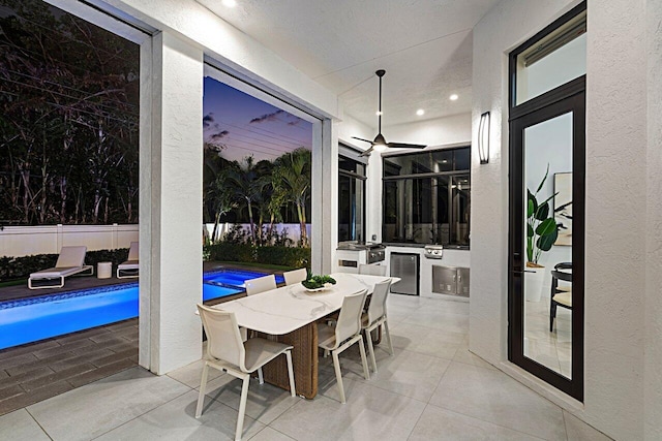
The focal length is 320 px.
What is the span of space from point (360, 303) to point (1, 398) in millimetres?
2822

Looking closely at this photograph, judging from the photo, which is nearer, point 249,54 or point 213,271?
point 249,54

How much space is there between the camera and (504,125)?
307cm

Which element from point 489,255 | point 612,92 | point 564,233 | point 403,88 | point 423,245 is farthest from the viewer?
point 423,245

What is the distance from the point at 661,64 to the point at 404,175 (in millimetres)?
5493

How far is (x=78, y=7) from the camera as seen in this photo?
2.53 metres

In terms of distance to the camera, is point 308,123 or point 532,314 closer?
point 532,314

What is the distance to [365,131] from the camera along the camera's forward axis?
7035 millimetres

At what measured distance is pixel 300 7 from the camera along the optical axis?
322cm

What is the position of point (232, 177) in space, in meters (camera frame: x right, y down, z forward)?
(-1.95, -0.86, 6.28)

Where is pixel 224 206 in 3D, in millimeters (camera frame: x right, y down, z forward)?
(-1909, -261, 5723)

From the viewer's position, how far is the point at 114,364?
9.95 feet

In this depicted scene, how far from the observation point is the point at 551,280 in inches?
107

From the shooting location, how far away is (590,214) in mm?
2152

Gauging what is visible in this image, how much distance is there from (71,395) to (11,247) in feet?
21.1

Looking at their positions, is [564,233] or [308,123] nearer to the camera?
[564,233]

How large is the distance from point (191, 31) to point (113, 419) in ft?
10.8

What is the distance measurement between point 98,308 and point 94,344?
2831mm

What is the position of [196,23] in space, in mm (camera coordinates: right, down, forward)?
(-1309, -1916, 3082)

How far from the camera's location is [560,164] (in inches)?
101

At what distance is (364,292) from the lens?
103 inches

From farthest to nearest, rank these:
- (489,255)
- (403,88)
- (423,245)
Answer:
(423,245) > (403,88) > (489,255)

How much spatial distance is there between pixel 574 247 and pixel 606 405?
105 cm
